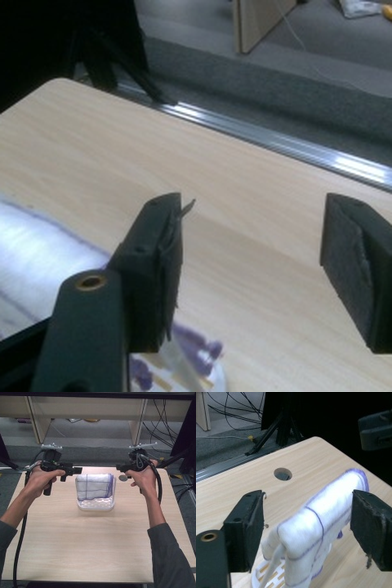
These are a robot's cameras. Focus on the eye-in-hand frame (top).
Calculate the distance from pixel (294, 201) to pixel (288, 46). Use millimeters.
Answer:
I get 1525 millimeters.
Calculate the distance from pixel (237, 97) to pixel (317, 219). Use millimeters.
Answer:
I get 1221 millimeters.
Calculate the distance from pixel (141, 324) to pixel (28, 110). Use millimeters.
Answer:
I get 549 millimeters.
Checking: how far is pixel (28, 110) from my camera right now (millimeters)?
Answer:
Roughly 543 millimeters.
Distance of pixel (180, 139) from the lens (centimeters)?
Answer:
Roughly 45.8 centimeters.
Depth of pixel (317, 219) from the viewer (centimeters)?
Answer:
I'd say 35.6 centimeters.
